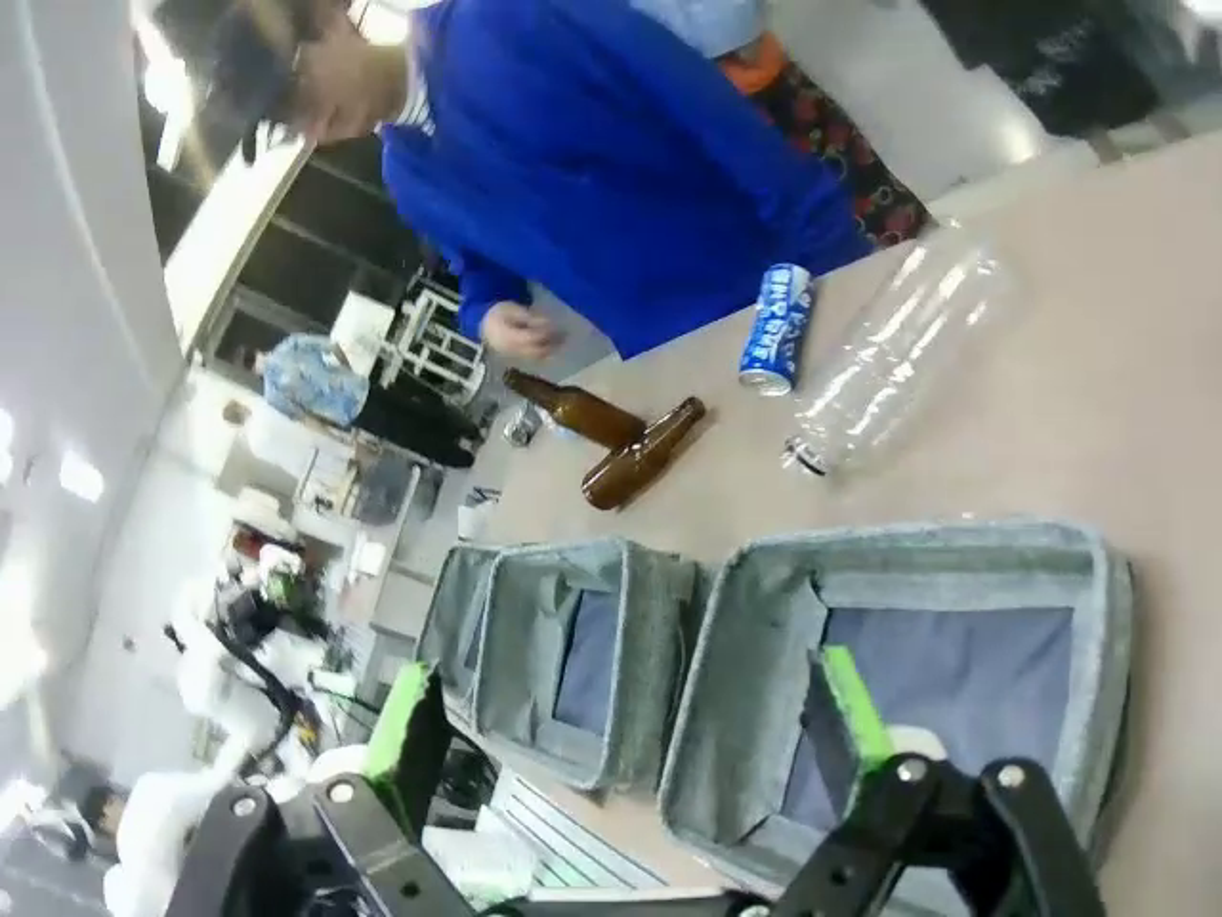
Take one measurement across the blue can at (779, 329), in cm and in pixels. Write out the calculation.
Real size ~ 5.0 cm
Opposite edges: (754, 323), (804, 336)
Apparent size = sqrt((804 - 754)**2 + (336 - 323)**2) = 52 px
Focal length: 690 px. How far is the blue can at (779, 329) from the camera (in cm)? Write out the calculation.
Depth = focal length * real size / apparent size = 690 * 5.0 / 52 = 66.3 cm
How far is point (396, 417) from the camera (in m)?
4.46
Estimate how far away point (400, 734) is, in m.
0.13
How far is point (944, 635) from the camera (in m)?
0.40
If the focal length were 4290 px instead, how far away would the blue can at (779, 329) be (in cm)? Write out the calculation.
Depth = focal length * real size / apparent size = 4290 * 5.0 / 52 = 412.5 cm
